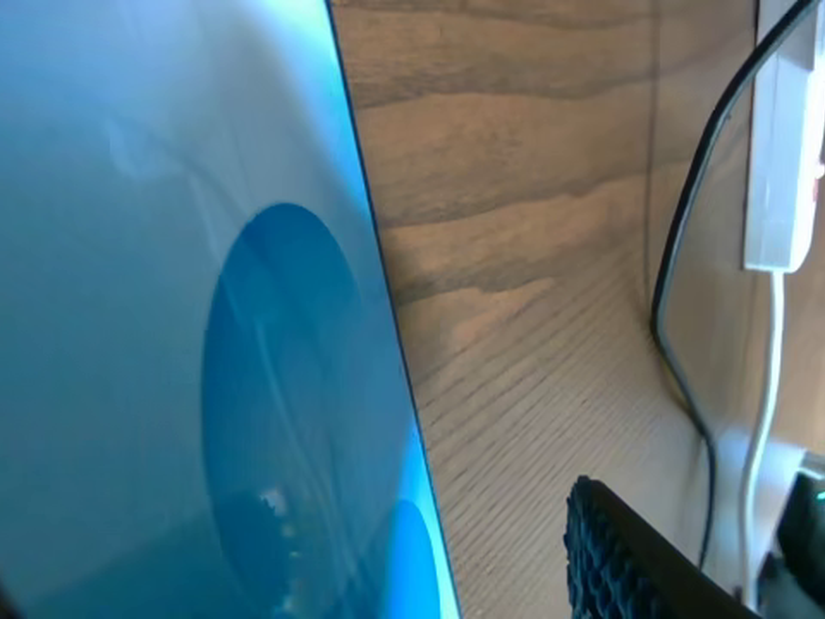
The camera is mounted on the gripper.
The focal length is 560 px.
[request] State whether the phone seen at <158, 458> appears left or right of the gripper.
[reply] Left
